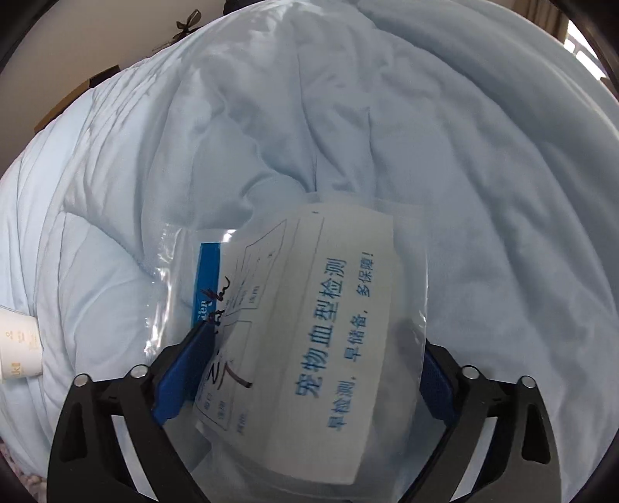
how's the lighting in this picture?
it's soft and a bit dim, with a brighter patch at the top right corner.
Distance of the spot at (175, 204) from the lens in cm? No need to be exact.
I'd say 11 cm.
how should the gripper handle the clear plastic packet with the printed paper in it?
hold it gently by its sides so the thin plastic doesn't tear and whatever's inside doesn't get crushed.
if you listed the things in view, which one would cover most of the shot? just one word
duvet
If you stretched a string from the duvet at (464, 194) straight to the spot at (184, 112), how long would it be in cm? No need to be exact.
17 cm
